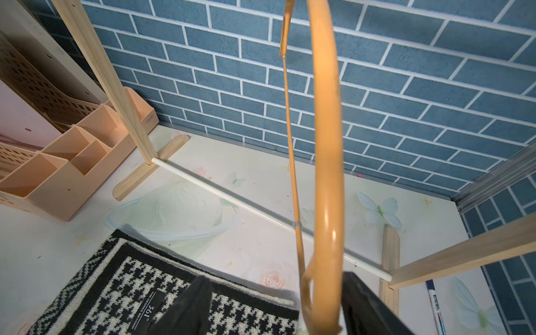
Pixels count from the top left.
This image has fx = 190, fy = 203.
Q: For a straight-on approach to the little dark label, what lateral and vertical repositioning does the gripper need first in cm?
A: Left 19.8cm, then down 22.1cm.
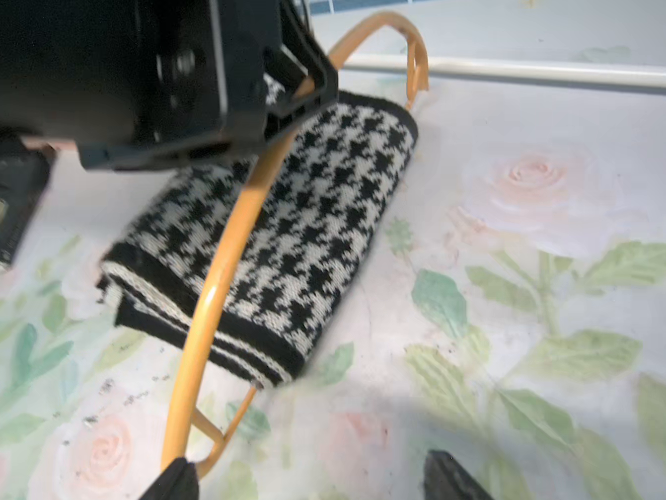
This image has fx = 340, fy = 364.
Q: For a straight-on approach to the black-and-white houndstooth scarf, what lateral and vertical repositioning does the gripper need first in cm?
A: Right 2.1cm, then up 3.0cm.
